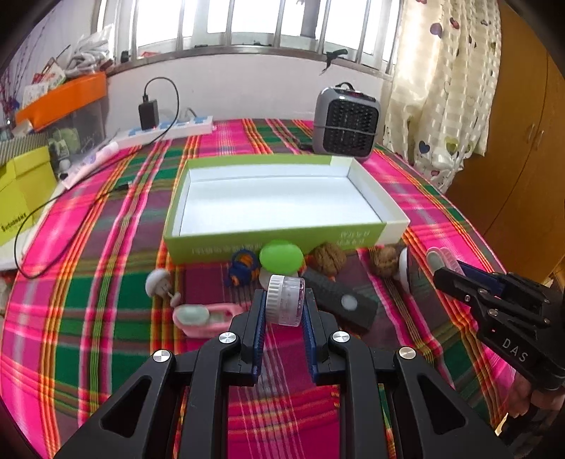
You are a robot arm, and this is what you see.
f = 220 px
Operator: Seen from the camera, which direction should I sweep my arm to get from the grey fan heater over to the white plug: left or right?
Robot: Left.
Operator: If you reflected this image in a mirror held along its bottom edge, would the reflection show the black remote to the left or right of the blue-orange toy?
Robot: Right.
Operator: Sweeping your eyes across from the right edge, would the white plug be seen after or before the midpoint?
Robot: After.
Operator: If a robot misplaced the black remote onto the blue-orange toy's location, which direction in the image fixes it, left or right?
Robot: Right.
